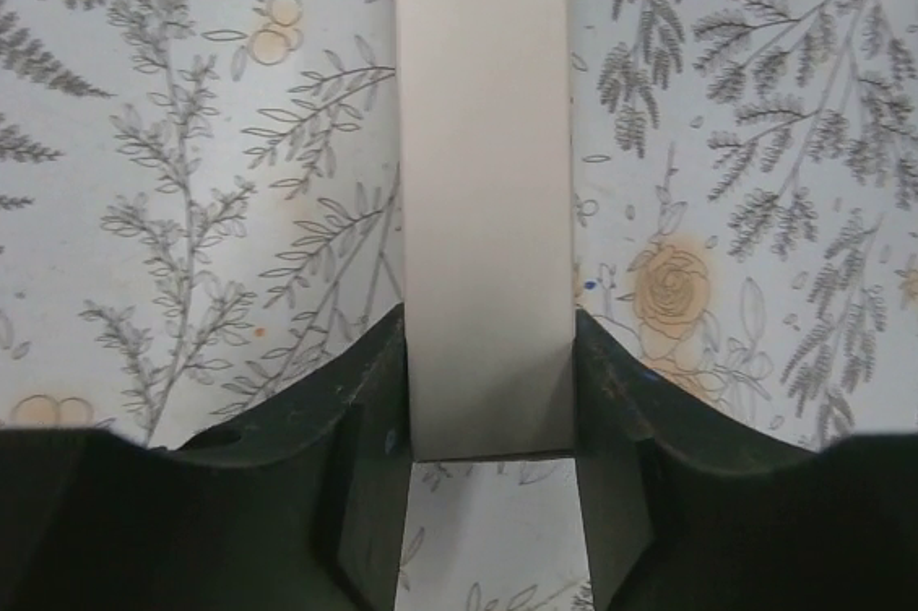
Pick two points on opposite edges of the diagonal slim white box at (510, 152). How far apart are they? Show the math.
Physical span ≈ 3.1 cm
Endpoints: (402, 154), (569, 151)
Span in the image = √((569 - 402)² + (154 - 151)²) = 167 px
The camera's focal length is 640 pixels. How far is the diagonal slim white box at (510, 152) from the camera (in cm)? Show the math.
Depth = focal length × physical span / span in the image = 640 × 3.1 / 167 = 11.9 cm
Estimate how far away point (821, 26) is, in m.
0.208
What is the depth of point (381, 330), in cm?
12.5
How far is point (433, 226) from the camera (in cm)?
11.7
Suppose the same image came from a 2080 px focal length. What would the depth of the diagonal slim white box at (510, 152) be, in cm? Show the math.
Depth = focal length × physical span / span in the image = 2080 × 3.1 / 167 = 38.6 cm
